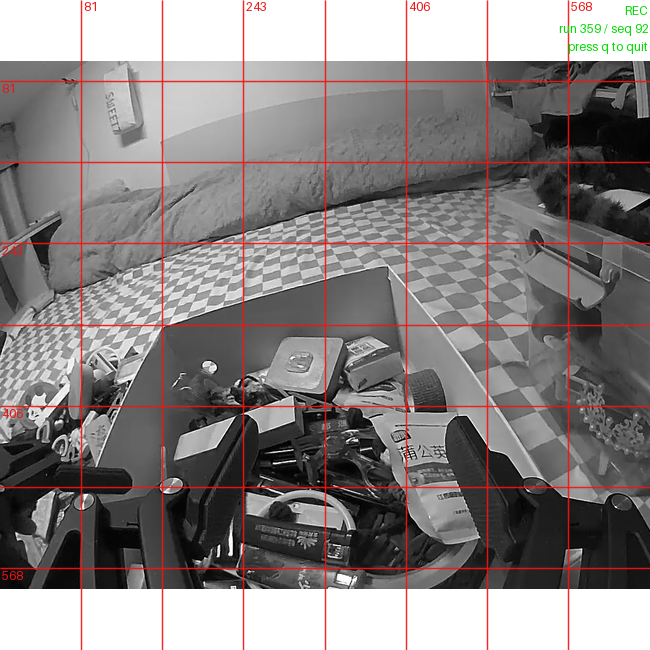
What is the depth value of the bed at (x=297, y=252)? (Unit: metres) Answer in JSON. {"estimate_m": 0.733}
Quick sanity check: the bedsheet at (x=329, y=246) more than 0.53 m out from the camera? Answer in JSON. {"estimate": true}
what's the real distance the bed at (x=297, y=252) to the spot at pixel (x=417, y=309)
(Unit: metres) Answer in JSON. {"estimate_m": 0.517}
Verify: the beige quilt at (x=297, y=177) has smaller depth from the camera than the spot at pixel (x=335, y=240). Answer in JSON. {"estimate": false}
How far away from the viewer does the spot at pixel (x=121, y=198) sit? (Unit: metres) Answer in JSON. {"estimate_m": 1.026}
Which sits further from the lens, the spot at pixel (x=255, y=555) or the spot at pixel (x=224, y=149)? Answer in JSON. {"estimate": "spot at pixel (x=224, y=149)"}
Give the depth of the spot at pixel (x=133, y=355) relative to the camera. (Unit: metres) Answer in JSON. {"estimate_m": 0.478}
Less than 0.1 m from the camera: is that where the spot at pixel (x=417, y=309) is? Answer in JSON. {"estimate": false}
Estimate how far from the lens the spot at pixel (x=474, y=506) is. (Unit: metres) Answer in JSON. {"estimate_m": 0.081}
